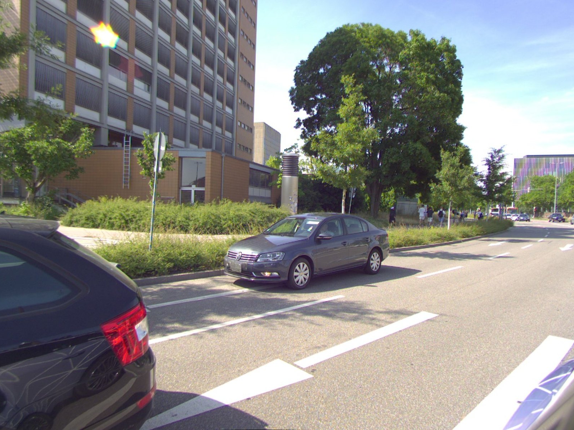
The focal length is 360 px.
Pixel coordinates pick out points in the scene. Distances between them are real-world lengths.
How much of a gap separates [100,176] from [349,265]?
2391cm

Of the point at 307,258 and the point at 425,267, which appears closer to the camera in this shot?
the point at 307,258

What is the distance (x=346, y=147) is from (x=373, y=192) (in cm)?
2349

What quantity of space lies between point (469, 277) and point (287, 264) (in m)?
4.80

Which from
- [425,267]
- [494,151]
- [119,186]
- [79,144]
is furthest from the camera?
[494,151]

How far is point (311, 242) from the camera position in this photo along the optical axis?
7204 mm

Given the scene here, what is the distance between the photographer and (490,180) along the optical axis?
30644mm

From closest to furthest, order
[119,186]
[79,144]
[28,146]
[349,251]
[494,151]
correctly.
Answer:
[349,251], [28,146], [79,144], [119,186], [494,151]

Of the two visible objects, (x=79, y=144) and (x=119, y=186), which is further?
(x=119, y=186)

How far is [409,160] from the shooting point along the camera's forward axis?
30.0m

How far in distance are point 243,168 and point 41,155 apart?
46.6 ft

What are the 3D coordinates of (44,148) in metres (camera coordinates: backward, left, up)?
(-20.45, 14.65, 3.84)

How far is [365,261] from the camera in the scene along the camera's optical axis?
859 centimetres

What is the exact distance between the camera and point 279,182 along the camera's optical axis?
2438 cm

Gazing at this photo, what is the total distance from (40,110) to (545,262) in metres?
14.1

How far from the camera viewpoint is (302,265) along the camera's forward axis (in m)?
6.91

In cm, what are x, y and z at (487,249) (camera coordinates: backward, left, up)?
(-1592, -853, -141)

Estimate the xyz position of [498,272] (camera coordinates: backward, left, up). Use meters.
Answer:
(-9.59, -5.39, -1.41)

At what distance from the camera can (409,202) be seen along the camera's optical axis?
48.5 m

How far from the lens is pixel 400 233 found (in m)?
16.1

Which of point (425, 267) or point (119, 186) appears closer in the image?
point (425, 267)

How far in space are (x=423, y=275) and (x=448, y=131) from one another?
26190 millimetres

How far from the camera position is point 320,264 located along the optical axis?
733 centimetres
